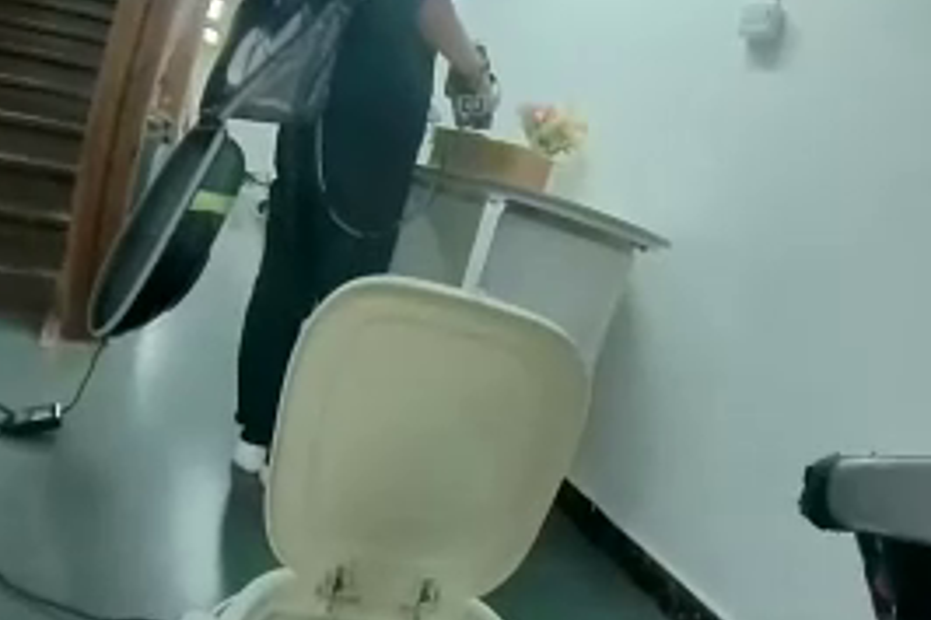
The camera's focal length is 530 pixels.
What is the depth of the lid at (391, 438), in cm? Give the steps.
Actual size ≈ 19.6 cm
Endpoints: (283, 402), (555, 493)
Apparent size = √((555 − 283)² + (493 − 402)²) = 287 px
Depth = focal length × actual size / apparent size = 530 × 19.6 / 287 = 36.2 cm
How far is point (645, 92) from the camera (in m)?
1.363
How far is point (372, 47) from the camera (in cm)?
80.3
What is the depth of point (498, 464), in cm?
35.9
